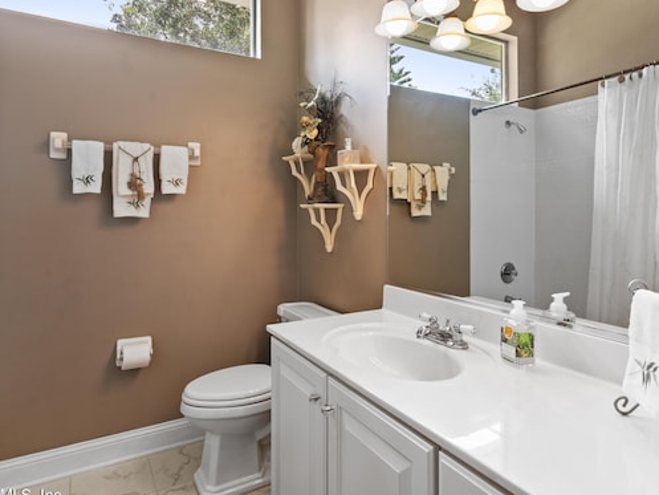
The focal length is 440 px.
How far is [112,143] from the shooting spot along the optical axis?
2187 mm

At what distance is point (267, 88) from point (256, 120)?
21 centimetres

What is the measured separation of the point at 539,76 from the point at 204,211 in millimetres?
1764

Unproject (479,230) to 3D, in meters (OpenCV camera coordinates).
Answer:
(0.56, -0.06, 1.60)

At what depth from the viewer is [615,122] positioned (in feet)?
3.79

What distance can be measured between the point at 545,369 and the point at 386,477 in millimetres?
536

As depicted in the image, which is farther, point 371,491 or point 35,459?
point 35,459

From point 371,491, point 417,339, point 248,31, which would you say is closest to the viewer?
point 371,491

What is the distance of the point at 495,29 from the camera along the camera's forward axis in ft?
4.82

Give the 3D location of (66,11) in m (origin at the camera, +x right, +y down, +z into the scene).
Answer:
(-1.28, -1.16, 2.14)

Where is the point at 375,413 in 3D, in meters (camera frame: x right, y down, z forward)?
(0.11, 0.40, 1.07)

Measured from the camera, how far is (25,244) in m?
2.06

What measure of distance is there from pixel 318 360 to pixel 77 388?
5.05 ft

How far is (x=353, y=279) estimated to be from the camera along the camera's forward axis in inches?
88.2

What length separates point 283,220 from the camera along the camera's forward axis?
2.68 metres

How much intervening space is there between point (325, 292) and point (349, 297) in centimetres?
24

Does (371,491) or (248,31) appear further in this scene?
(248,31)

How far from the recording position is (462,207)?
1.68 m

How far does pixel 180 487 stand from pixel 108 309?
0.92m

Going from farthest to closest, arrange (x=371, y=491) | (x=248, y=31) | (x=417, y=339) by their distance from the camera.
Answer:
1. (x=248, y=31)
2. (x=417, y=339)
3. (x=371, y=491)

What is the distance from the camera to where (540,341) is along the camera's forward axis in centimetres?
129

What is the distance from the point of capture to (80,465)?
7.22 feet
